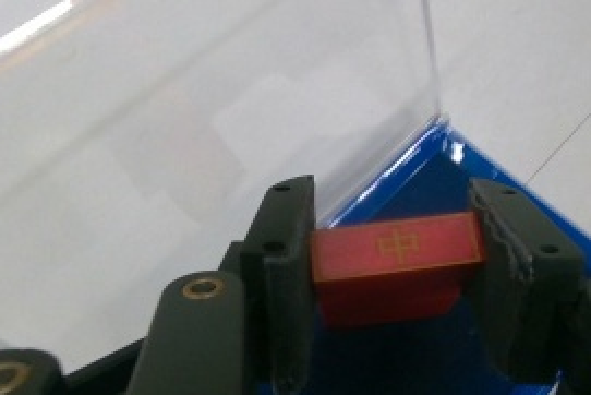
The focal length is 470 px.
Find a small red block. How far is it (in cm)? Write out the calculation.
Position in the image: (393, 267)
Endpoints: (314, 280), (480, 260)
Span in pixels = √((480 - 314)² + (280 - 260)²) = 167 px
True span ≈ 3.5 cm
Depth = focal length × true span / span in pixels = 470 × 3.5 / 167 = 9.9 cm
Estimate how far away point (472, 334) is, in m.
0.14
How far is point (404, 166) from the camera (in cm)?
15.5
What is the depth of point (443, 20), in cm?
20.2
